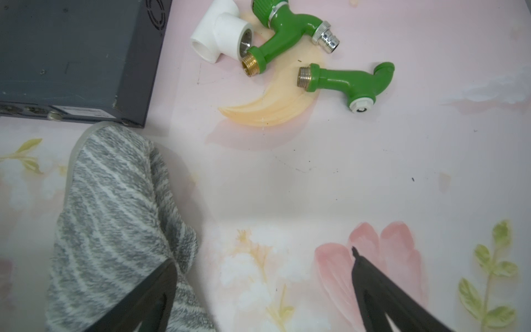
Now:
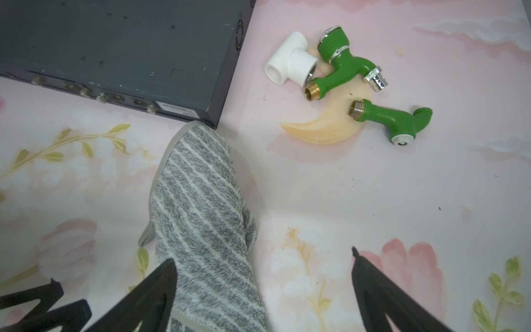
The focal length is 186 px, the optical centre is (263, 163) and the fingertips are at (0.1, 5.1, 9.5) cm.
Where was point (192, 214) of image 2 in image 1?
[94, 240]
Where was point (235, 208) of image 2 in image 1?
[147, 224]
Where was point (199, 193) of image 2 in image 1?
[104, 212]
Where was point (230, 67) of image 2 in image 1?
[149, 50]
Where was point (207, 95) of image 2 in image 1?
[112, 88]
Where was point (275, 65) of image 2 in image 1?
[199, 39]
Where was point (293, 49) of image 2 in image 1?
[217, 15]
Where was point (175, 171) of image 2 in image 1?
[83, 188]
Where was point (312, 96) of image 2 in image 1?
[250, 71]
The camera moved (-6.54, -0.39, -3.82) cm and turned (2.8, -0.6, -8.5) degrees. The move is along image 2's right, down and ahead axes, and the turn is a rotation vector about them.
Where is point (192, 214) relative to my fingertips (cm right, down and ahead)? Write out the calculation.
In image 1: (94, 240)
Lens distortion: small
Without the rotation = (94, 240) rotated by (-2.8, 0.6, 8.5) degrees = (84, 224)
Parallax in x = 84 - 192 = -108 px
Pixels from centre = 84 - 263 = -179 px
Depth = (focal length * move right - pixels from centre * move ahead) / parallax = (186 * (-6.54) - (-179) * (-3.82)) / (-108) = (-1216.44 - 683.78) / (-108) = -1900.22 / (-108) = 17.6 cm
Right of the camera: about -6.7 cm
Down from the camera: about 4.5 cm
From the fingertips = (right, down, depth) - fingertips = (-6.7, 4.5, 17.6) - (0.1, 5.1, 9.5) = (-6.8, -0.6, 8.1) cm
Between the fingers? no
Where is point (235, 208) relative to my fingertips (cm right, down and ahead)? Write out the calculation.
In image 1: (147, 224)
Lens distortion: small
Without the rotation = (147, 224) rotated by (-2.8, 0.6, 8.5) degrees = (140, 216)
Parallax in x = 140 - 235 = -95 px
Pixels from centre = 140 - 263 = -123 px
Depth = (focal length * move right - pixels from centre * move ahead) / parallax = (186 * (-6.54) - (-123) * (-3.82)) / (-95) = (-1216.44 - 469.86) / (-95) = -1686.3 / (-95) = 17.8 cm
Right of the camera: about -2.6 cm
Down from the camera: about 4.1 cm
From the fingertips = (right, down, depth) - fingertips = (-2.6, 4.1, 17.8) - (0.1, 5.1, 9.5) = (-2.7, -1.0, 8.3) cm
Between the fingers? no
